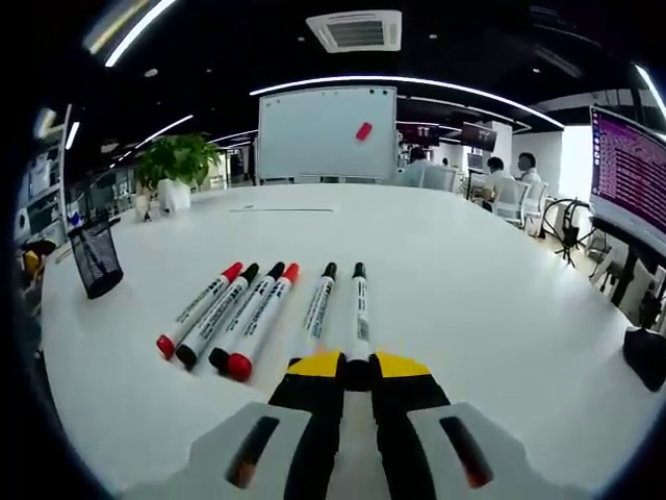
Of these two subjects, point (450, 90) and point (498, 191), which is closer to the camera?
point (498, 191)

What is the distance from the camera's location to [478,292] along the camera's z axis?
0.191m

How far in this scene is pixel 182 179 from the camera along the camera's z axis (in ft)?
1.910

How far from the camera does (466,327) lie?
0.147 meters

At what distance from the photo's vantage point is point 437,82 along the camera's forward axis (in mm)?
2800

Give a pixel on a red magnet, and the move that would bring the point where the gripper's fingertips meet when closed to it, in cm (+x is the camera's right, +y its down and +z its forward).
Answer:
(364, 131), offset (8.2, -78.4, 103.1)

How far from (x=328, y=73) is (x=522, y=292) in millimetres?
4208

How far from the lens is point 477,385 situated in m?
0.098

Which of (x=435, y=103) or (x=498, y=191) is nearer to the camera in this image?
(x=498, y=191)

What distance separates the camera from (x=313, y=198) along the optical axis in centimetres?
63.8

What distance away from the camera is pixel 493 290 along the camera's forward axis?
192 millimetres

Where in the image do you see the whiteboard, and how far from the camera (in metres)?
[326, 131], 1.191 metres

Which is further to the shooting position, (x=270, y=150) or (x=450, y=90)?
(x=450, y=90)

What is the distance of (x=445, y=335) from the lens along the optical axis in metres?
0.142

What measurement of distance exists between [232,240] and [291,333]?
24.6 centimetres

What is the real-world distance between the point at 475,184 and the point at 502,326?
3392mm

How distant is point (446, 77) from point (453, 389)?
14.714 ft

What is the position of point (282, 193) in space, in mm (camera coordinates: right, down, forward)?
(-244, -225, 761)

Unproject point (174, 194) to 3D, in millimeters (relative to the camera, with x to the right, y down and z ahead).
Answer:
(-648, -224, 600)

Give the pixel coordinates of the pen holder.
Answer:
(95, 256)
